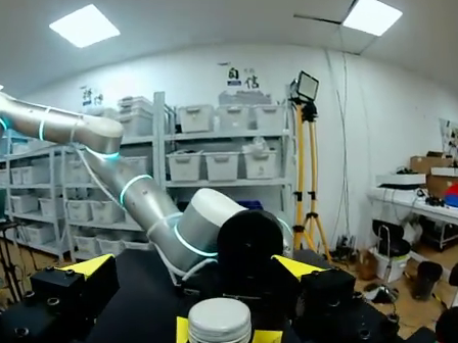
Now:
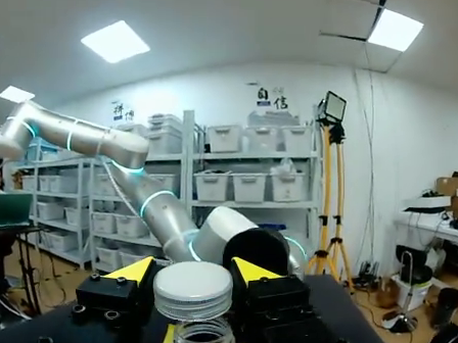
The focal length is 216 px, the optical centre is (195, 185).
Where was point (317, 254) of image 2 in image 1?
[294, 229]
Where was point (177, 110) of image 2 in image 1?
[147, 92]
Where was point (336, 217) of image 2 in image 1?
[311, 193]
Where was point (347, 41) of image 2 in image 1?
[321, 24]
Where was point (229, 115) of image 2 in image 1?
[199, 95]
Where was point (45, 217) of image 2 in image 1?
[20, 211]
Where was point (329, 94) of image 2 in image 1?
[302, 74]
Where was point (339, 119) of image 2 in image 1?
[312, 99]
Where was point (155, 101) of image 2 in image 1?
[125, 84]
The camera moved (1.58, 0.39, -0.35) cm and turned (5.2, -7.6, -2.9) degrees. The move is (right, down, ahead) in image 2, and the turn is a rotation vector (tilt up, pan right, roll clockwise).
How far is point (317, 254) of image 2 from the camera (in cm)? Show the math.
Same point in image 1: (294, 229)
Lens distortion: too large to triangulate
Depth: about 152.0 cm
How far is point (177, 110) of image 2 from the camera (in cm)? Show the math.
Same point in image 1: (147, 92)
Lens distortion: too large to triangulate
Depth: about 255.4 cm
